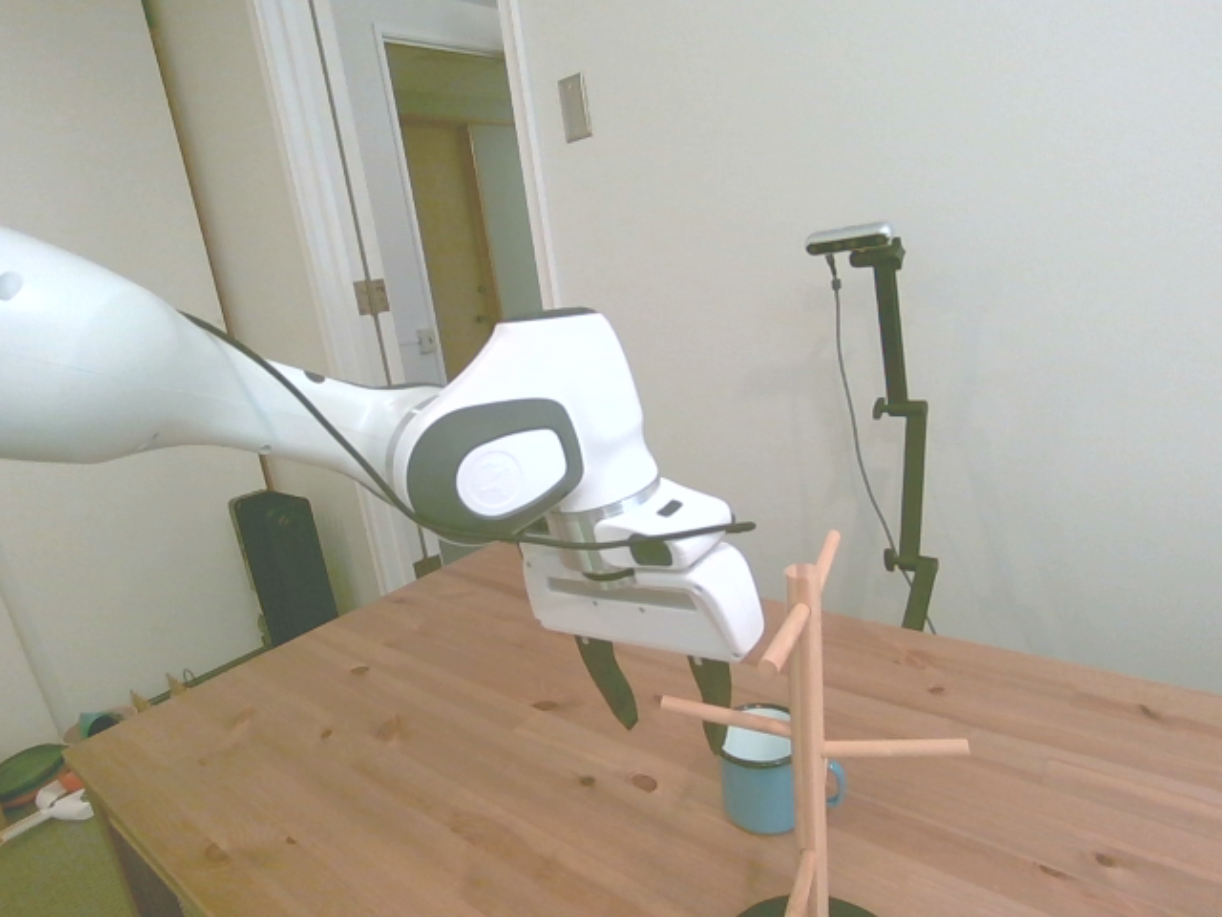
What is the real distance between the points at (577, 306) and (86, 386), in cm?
26.6
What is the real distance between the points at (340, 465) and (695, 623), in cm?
26.9
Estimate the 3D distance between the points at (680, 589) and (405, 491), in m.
0.194
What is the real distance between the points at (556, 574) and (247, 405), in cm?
24.9
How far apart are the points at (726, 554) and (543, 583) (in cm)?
16.6
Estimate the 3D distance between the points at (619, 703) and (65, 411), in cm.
43.1
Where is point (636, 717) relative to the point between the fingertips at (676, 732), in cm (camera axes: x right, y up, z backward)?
-3.1, 0.3, -2.6
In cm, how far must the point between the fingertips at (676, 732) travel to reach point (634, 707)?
4.2
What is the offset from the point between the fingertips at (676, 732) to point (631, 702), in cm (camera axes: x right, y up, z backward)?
-3.6, 1.8, -2.1
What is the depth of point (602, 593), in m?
0.559
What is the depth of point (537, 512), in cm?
46.5
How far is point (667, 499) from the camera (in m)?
0.515
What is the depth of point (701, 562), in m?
0.488
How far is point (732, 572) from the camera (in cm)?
49.3
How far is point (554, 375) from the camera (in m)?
0.468
